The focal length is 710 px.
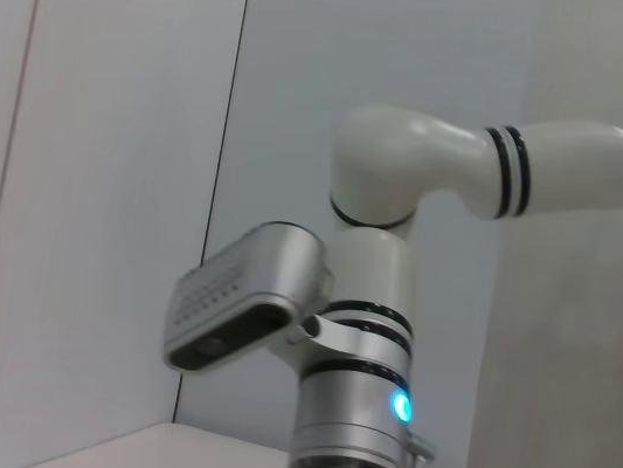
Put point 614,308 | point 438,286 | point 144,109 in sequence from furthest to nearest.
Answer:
point 614,308 > point 438,286 > point 144,109

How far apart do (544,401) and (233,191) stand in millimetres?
1097

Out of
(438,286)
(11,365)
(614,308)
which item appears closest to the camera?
(11,365)

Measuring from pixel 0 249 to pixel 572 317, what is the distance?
4.669 ft

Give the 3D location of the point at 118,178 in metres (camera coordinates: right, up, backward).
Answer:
(-0.204, 0.059, -0.751)

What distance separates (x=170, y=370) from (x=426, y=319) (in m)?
0.34

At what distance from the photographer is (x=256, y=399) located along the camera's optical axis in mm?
944

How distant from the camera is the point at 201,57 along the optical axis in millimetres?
874

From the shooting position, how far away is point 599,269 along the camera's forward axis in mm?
1703

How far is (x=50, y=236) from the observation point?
0.67 meters

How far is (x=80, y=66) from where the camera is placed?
26.02 inches

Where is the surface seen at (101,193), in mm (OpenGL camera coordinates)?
(-215, 41, -727)

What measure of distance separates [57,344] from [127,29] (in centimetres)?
32.3

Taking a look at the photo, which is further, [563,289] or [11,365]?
[563,289]

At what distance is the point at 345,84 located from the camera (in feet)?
3.06

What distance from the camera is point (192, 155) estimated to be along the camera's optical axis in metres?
0.89

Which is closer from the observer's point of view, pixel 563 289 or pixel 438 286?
pixel 438 286

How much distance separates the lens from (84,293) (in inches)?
28.76

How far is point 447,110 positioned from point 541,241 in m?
0.92

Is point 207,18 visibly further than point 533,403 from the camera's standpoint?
No

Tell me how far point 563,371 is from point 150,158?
4.144ft

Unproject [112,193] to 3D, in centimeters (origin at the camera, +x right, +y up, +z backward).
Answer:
(-20.9, 4.2, -74.7)

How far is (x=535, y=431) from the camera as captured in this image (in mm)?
1711
